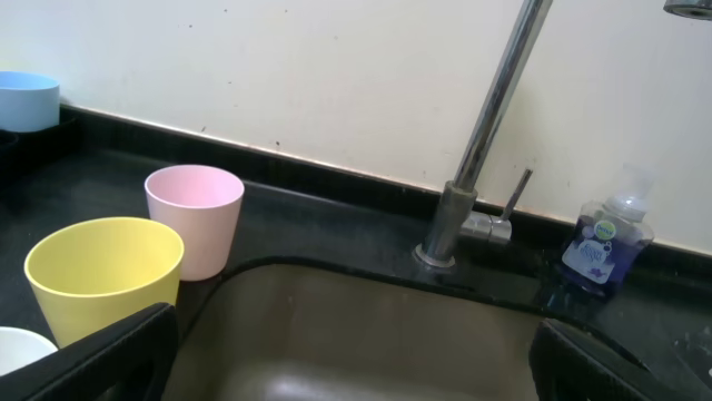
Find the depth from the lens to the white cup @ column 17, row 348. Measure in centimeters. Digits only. 22.5
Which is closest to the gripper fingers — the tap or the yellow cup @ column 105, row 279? yellow cup
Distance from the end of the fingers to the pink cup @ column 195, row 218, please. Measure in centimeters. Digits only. 22.0
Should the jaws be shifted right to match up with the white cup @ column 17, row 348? nope
